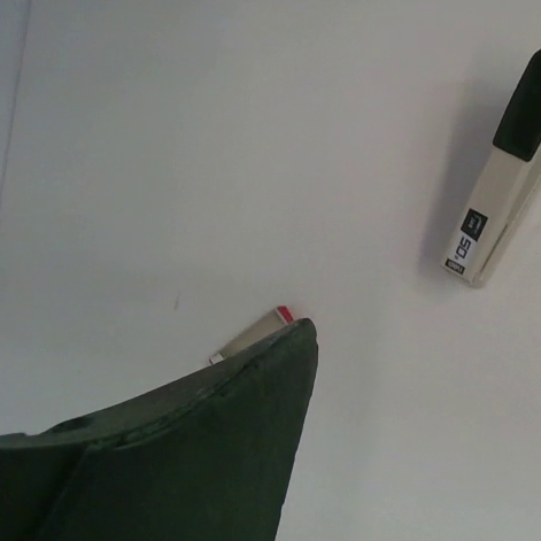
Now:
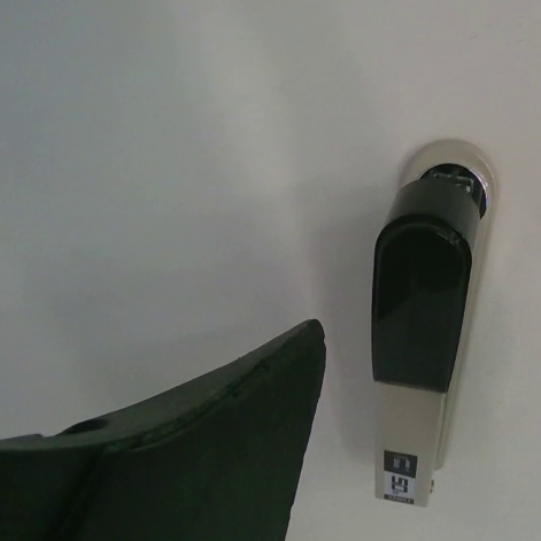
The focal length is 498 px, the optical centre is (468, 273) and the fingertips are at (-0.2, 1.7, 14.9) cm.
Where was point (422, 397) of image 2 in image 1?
[512, 163]
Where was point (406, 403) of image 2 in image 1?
[499, 169]
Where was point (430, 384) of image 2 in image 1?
[520, 155]
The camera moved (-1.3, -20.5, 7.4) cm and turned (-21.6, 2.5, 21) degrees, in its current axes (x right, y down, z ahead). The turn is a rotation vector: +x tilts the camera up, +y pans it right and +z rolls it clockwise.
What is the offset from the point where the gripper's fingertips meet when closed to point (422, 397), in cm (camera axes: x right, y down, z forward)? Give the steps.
In image 1: (512, 163)
Lens distortion: small
Corrected for the turn = (512, 163) rotated by (21.6, -2.5, -21) degrees = (408, -65)
Disparity in y = -65 − 397 = -462 px
Pixels from centre = -65 − 273 = -338 px
Depth = (focal length × move down − pixels from centre × move ahead) / disparity = (498 × (-20.5) − (-338) × 7.4) / (-462) = (-10209 − (-2501.2)) / (-462) = -7707.8 / (-462) = 16.7 cm
Right of the camera = (x − centre x) × depth / focal length = (422 − 468) × 16.7 / 498 = -1.5 cm
Down from the camera = (y − centre y) × depth / focal length = (397 − 273) × 16.7 / 498 = 4.2 cm
From the fingertips = (right, down, depth) − fingertips = (-1.5, 4.2, 16.7) − (-0.2, 1.7, 14.9) = (-1.3, 2.5, 1.8) cm
Would the fingertips close on that exact spot? no
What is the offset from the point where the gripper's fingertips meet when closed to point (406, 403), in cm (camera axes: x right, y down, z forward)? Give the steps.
In image 1: (499, 169)
Lens distortion: small
Corrected for the turn = (499, 169) rotated by (21.6, -2.5, -21) degrees = (396, -52)
Disparity in y = -52 − 403 = -455 px
Pixels from centre = -52 − 273 = -325 px
Depth = (focal length × move down − pixels from centre × move ahead) / disparity = (498 × (-20.5) − (-325) × 7.4) / (-455) = (-10209 − (-2405)) / (-455) = -7804 / (-455) = 17.2 cm
Right of the camera = (x − centre x) × depth / focal length = (406 − 468) × 17.2 / 498 = -2.1 cm
Down from the camera = (y − centre y) × depth / focal length = (403 − 273) × 17.2 / 498 = 4.5 cm
From the fingertips = (right, down, depth) − fingertips = (-2.1, 4.5, 17.2) − (-0.2, 1.7, 14.9) = (-1.9, 2.8, 2.3) cm
Would the fingertips close on that exact spot? no
